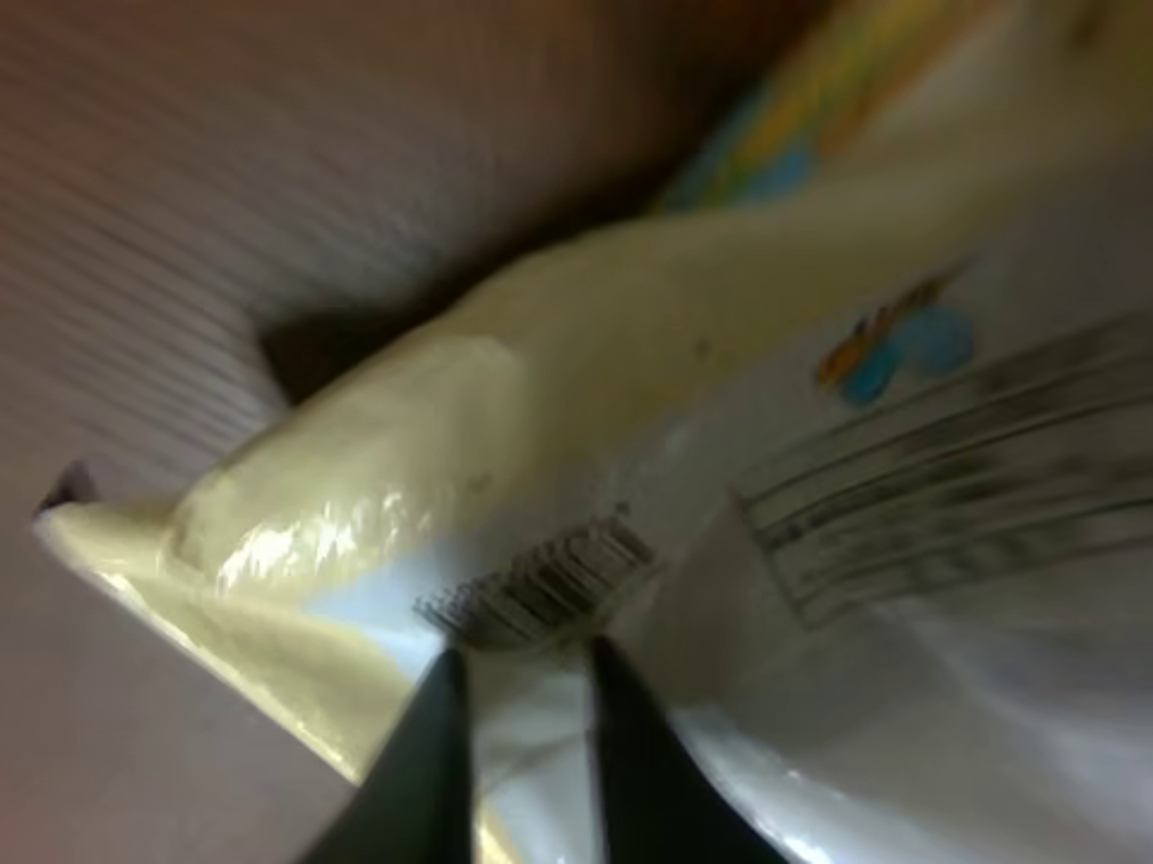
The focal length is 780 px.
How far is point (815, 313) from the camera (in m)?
0.095
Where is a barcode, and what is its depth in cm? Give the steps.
Location: (503, 613)
Edges: (449, 637), (645, 546)
Size in pixels = √((645 − 449)² + (637 − 546)²) = 216 px
Physical size ≈ 3.0 cm
Distance = focal length × physical size ÷ size in pixels = 780 × 3.0 ÷ 216 = 10.8 cm
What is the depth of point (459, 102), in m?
0.099
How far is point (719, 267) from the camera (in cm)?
9.5
